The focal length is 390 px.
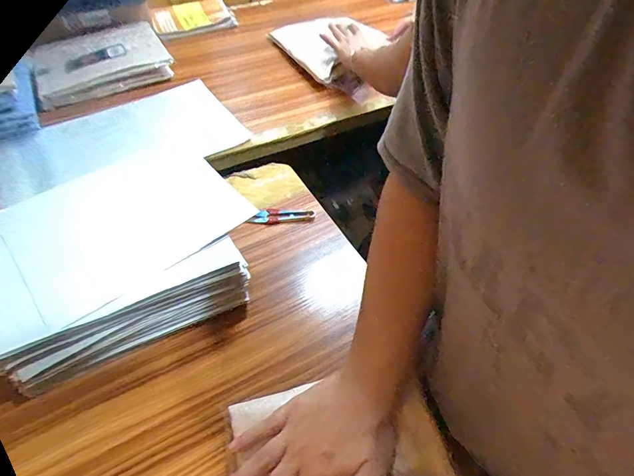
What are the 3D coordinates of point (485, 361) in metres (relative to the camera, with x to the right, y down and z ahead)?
(0.124, 0.091, 0.289)

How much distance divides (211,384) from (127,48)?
67.6cm

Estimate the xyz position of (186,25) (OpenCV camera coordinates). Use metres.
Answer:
(-0.334, -0.544, 1.007)

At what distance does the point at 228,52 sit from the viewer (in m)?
0.895

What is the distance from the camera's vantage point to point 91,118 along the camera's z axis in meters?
0.720

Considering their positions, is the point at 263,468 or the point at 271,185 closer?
the point at 263,468

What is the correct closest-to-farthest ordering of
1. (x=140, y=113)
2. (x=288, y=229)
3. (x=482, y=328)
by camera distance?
(x=482, y=328), (x=288, y=229), (x=140, y=113)

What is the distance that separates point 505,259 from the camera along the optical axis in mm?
214

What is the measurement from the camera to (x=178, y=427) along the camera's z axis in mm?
407

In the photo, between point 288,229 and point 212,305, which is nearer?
point 212,305

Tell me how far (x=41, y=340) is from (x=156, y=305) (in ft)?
0.349

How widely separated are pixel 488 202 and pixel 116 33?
0.842 m

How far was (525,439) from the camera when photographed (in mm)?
277

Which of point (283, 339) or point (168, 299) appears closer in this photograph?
point (168, 299)

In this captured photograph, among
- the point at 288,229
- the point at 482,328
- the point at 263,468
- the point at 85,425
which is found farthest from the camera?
the point at 288,229

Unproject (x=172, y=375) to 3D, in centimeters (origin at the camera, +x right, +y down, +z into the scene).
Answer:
(-16.2, 15.3, 43.9)

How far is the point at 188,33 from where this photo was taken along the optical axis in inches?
36.65

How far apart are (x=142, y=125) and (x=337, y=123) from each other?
15.40 inches

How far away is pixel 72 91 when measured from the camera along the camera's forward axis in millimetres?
716

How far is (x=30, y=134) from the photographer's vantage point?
0.659m

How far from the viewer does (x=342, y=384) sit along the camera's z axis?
1.269ft

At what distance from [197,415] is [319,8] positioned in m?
1.140

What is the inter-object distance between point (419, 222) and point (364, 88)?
53.0 centimetres
